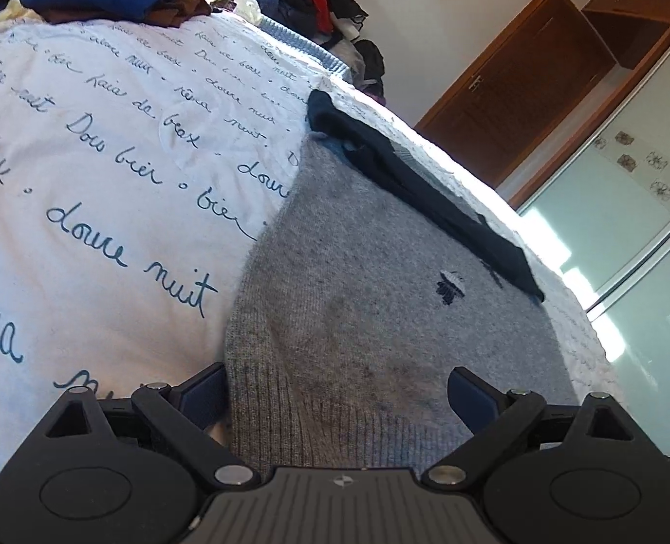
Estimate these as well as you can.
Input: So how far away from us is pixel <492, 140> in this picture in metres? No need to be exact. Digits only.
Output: 2.6
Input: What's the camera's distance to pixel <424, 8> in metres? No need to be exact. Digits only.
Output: 2.0
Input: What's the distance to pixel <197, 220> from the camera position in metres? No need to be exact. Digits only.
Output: 0.2
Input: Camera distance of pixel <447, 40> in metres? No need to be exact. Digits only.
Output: 2.2
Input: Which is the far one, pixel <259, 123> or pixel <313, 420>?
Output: pixel <259, 123>
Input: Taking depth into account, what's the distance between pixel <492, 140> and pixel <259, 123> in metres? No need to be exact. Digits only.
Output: 2.8
